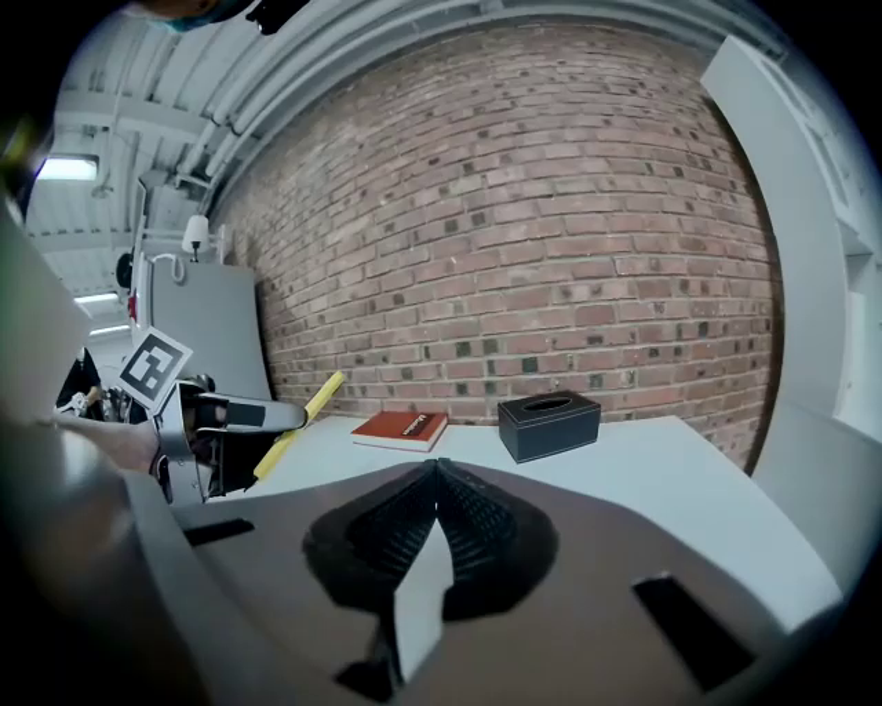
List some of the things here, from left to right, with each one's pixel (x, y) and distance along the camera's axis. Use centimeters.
- red book: [401, 430]; 53.4 cm
- black tissue box: [543, 425]; 37.1 cm

